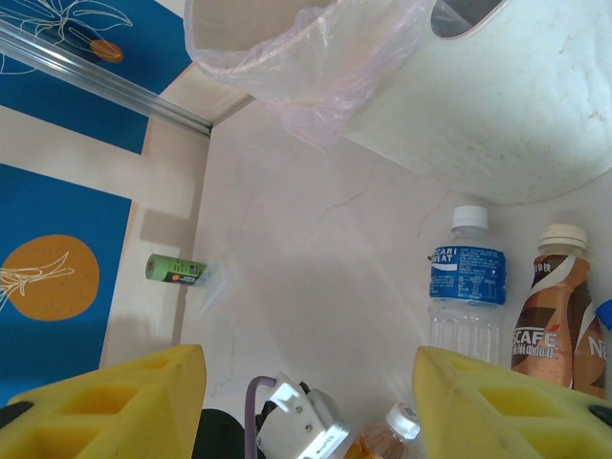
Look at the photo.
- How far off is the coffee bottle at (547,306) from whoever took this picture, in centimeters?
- Approx. 28.0 cm.
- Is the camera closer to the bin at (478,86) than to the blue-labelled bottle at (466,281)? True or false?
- True.
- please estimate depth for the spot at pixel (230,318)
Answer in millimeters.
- Approx. 662 mm.
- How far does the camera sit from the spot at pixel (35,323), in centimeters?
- Approx. 67.0 cm.
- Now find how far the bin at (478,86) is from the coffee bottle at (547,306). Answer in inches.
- Approx. 7.4 in.
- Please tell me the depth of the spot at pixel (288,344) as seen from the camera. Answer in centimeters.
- Approx. 54.1 cm.
